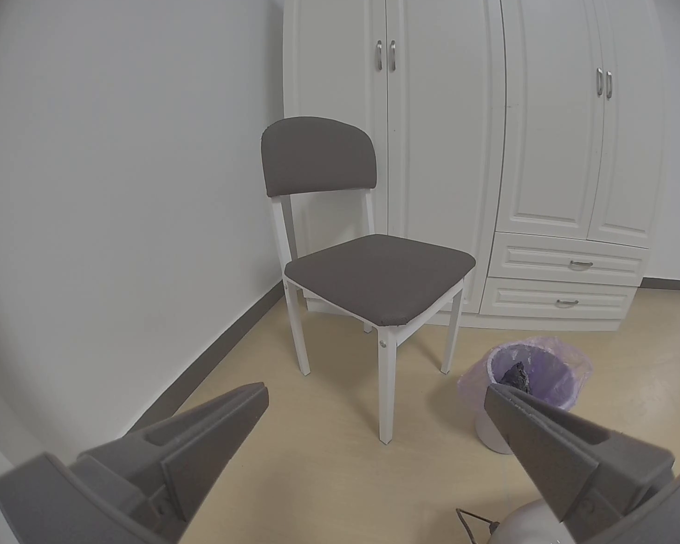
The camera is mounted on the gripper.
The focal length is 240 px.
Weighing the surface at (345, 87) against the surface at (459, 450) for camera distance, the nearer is the surface at (459, 450).
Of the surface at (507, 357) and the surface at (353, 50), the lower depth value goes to the surface at (507, 357).
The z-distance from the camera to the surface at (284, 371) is 840 mm.
